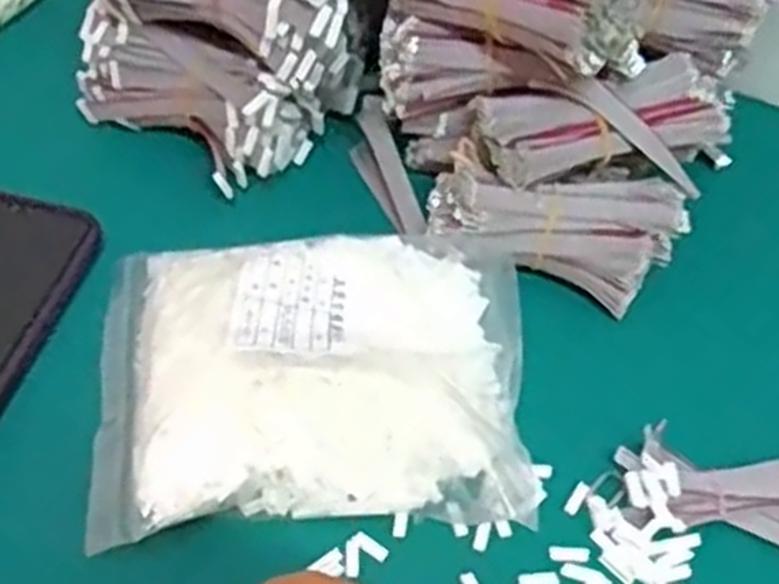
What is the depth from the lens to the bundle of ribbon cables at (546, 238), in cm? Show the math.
Opposite edges: (437, 176), (648, 273)
True span across the view ≈ 9.9 cm
Span in pixels = sqrt((648 - 437)^2 + (273 - 176)^2) = 232 px
Focal length ≈ 1010 px
Depth = focal length * true span / span in pixels = 1010 * 9.9 / 232 = 43.1 cm
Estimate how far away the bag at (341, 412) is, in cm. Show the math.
Opposite edges: (100, 398), (522, 373)
True span across the view ≈ 16.2 cm
Span in pixels = sqrt((522 - 100)^2 + (398 - 373)^2) = 423 px
Depth = focal length * true span / span in pixels = 1010 * 16.2 / 423 = 38.7 cm
